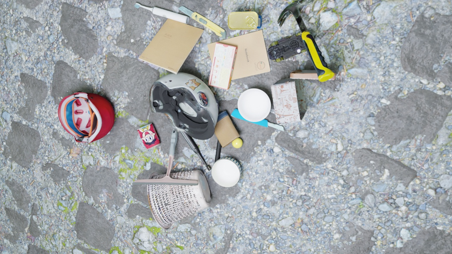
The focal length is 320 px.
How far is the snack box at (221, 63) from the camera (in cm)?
116.8
